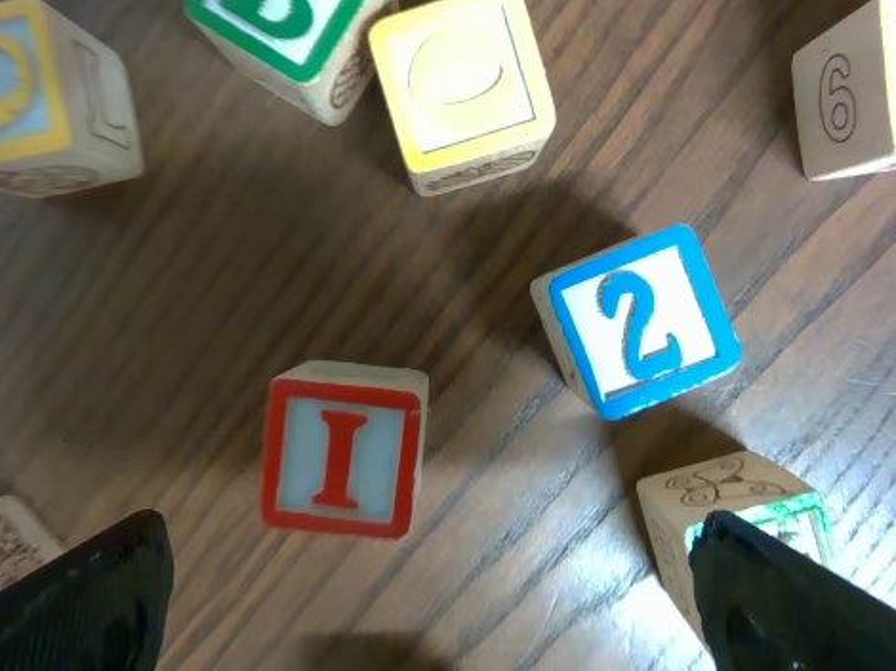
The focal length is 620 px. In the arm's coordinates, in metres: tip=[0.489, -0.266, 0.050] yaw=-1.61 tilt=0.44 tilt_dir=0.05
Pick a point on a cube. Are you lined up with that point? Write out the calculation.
Cube: pixel (347, 406)
Where the gripper would land: (426, 497)
Gap right in the image ≈ -0.015 m
Gap up in the image ≈ 0.018 m
Image right, in the arm's axes = (cos(yaw), sin(yaw)) = (cos(-1.61), sin(-1.61)) = (-0.039, -0.999)
Image up, in the arm's axes = (-sin(yaw), cos(yaw)) = (0.999, -0.039)
Move = gap right × image right + gap up × image up = -0.015 × (-0.039, -0.999) + 0.018 × (0.999, -0.039) = (0.019, 0.014) m
Goal = tip + move = (0.489, -0.266) + (0.019, 0.014) = (0.508, -0.252) m
Length of the move = √(0.019² + 0.014²) = 0.024 m
Lined up (within 0.02 m)? 0.024 ≥ 0.02, so no
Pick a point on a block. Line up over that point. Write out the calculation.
Block: pixel (16, 82)
Where the gripper would land: (426, 497)
Gap right in the image ≈ -0.080 m
Gap up in the image ≈ 0.080 m
Image right, in the arm's axes = (cos(yaw), sin(yaw)) = (cos(-1.61), sin(-1.61)) = (-0.039, -0.999)
Image up, in the arm's axes = (-sin(yaw), cos(yaw)) = (0.999, -0.039)
Move = gap right × image right + gap up × image up = -0.080 × (-0.039, -0.999) + 0.080 × (0.999, -0.039) = (0.083, 0.077) m
Goal = tip + move = (0.489, -0.266) + (0.083, 0.077) = (0.572, -0.189) m
Length of the move = √(0.083² + 0.077²) = 0.113 m
Lined up before moving (within 0.02 m)? 0.113 ≥ 0.02, so no
